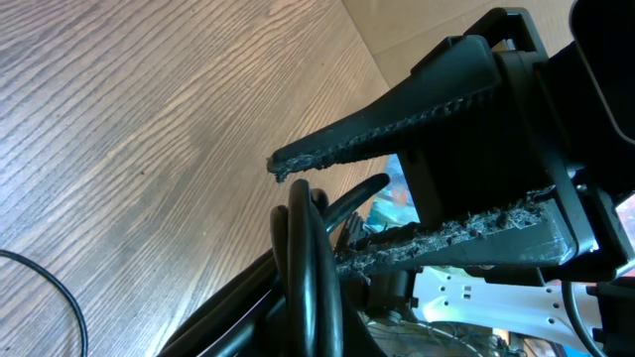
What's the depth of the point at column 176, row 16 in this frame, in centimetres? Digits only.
42.2
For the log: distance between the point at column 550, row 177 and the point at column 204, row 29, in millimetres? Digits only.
472
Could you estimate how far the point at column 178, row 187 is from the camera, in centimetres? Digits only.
39.0
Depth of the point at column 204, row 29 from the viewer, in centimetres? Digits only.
45.3
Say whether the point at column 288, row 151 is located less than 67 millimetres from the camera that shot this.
No.
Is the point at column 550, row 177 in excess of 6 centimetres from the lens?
Yes.
